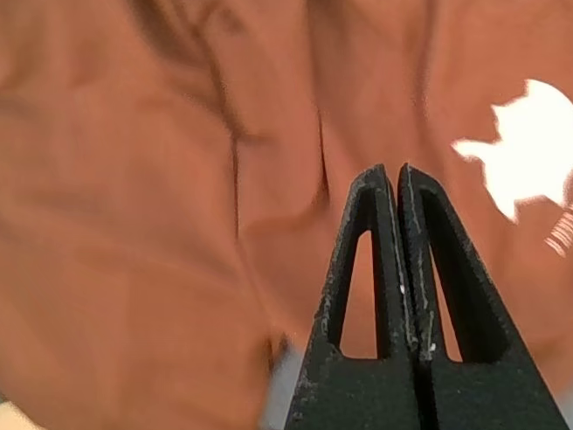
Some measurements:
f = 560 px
I'd like to know how much farther the spot at pixel x=6, y=141 is than the spot at pixel x=551, y=42 from where the camera is. [inches] 5.0 in behind.
How far does the camera sit from the spot at pixel x=546, y=18, in inches? Roughly 9.5 in from the viewpoint.
So how far away from us is the spot at pixel x=547, y=276 in this picture, in inches? 10.9 in, roughly.
Give me the range from the camera to the spot at pixel x=245, y=3. [inches] I'd say 10.7 in.
Depth of the spot at pixel x=543, y=344 from the viewer, in inches? I'd say 11.3 in.
I'm checking: the spot at pixel x=249, y=3 further than 20 in from the camera? True or false? False.
